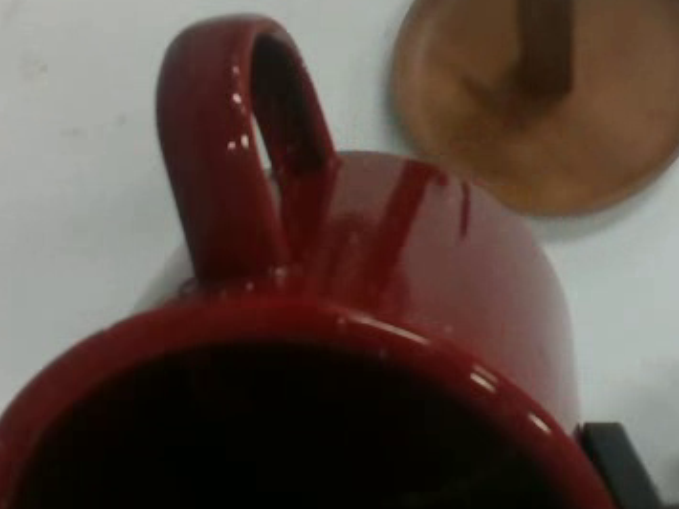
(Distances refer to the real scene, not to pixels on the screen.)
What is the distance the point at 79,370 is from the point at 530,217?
41.8cm

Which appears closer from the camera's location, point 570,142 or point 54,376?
point 54,376

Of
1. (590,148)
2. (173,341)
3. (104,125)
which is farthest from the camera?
(104,125)

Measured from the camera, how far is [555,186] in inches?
20.68

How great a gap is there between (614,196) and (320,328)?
1.361 ft

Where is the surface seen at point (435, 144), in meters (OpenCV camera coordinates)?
(0.045, -0.052, 0.541)

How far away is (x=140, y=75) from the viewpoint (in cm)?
60.2

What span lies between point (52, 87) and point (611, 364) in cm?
31.8

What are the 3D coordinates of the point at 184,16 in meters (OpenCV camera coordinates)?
(-0.080, -0.124, 0.609)

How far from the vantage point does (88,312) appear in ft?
1.85

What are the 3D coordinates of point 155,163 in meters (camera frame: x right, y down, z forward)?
(-0.092, -0.045, 0.584)

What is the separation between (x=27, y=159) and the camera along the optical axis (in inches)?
23.54

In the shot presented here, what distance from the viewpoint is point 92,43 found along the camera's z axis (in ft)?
2.01

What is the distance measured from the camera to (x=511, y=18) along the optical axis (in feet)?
1.82

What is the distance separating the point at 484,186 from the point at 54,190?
218 mm

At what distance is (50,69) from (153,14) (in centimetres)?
6.1

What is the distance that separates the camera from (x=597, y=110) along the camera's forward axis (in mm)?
534

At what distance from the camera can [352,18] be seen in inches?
23.24

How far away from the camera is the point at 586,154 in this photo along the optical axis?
528mm

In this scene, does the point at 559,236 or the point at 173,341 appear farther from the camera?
the point at 559,236

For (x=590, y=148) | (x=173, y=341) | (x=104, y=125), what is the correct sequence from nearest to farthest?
1. (x=173, y=341)
2. (x=590, y=148)
3. (x=104, y=125)

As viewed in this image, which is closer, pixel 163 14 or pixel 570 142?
pixel 570 142

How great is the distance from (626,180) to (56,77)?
29.7 cm
